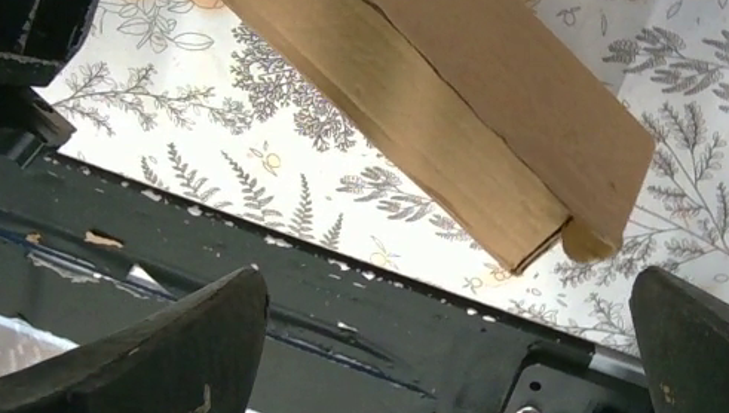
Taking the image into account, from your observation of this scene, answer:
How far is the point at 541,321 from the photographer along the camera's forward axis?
32.5 cm

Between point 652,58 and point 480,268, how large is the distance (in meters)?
0.13

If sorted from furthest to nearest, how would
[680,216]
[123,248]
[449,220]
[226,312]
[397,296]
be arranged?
[123,248] > [397,296] > [449,220] > [680,216] > [226,312]

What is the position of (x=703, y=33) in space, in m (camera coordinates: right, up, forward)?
(0.140, 0.072, 0.249)

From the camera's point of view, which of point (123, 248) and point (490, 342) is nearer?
point (490, 342)

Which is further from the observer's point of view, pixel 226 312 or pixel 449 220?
pixel 449 220

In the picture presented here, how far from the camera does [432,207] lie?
317mm

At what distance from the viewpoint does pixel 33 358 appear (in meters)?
0.44

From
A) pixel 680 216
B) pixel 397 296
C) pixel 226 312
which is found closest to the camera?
pixel 226 312

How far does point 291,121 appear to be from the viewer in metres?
0.32

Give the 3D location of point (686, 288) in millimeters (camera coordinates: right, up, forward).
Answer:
(61, -16, 114)

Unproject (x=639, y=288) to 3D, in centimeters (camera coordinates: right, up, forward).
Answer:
(6.2, -1.9, 13.8)

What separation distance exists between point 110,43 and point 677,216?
286 millimetres

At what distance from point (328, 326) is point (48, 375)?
10.95 inches

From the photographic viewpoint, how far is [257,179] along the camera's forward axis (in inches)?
13.39

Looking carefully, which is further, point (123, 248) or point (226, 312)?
point (123, 248)

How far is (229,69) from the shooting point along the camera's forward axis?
0.32m

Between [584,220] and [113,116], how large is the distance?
0.27m

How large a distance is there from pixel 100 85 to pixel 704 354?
321 mm

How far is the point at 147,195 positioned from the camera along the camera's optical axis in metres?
0.36

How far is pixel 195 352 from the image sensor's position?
0.368 ft

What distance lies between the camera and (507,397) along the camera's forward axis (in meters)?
0.34

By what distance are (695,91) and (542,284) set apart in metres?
0.12
